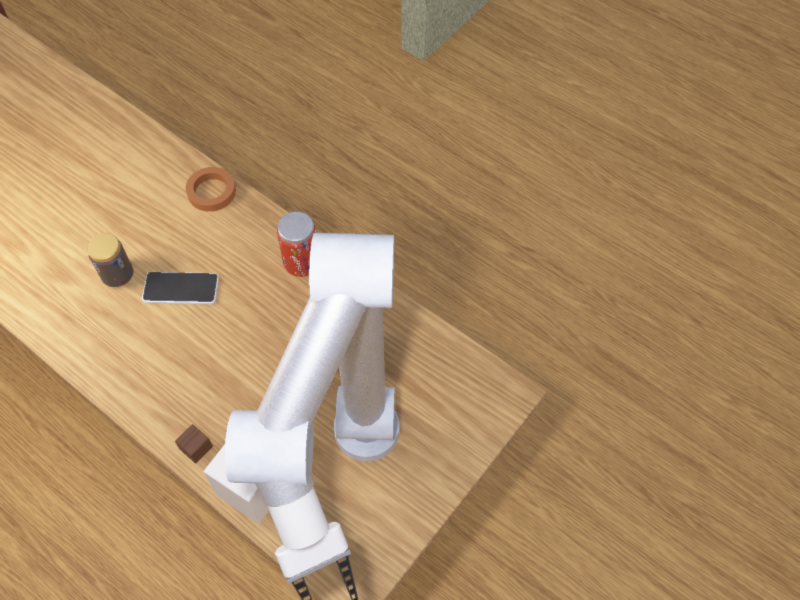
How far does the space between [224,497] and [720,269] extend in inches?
72.78

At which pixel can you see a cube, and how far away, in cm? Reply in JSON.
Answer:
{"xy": [193, 443], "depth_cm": 169.0}

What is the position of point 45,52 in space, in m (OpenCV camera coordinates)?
(-0.915, -0.639, 2.273)

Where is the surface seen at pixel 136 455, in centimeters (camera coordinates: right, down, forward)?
(-74.6, 44.0, 249.3)

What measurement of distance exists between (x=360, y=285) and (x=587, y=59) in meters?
2.432

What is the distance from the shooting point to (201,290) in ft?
6.256

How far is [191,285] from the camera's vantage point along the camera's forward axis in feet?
6.276

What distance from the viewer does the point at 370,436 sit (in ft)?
5.400

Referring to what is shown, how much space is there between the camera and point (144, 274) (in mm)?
1936

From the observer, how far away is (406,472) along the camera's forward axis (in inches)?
67.40

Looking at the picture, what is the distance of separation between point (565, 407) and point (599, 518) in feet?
1.095

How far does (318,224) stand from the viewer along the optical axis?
289.8 cm

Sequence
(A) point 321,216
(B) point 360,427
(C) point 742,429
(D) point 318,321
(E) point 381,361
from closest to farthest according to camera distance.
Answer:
1. (D) point 318,321
2. (E) point 381,361
3. (B) point 360,427
4. (C) point 742,429
5. (A) point 321,216

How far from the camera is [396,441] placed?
5.672 ft

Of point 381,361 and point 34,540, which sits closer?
point 381,361

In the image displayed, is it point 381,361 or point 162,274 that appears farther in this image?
point 162,274

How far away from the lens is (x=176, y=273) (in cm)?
192.8

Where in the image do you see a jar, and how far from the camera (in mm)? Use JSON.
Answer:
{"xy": [110, 260], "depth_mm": 1837}

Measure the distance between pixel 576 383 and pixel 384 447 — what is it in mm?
1069
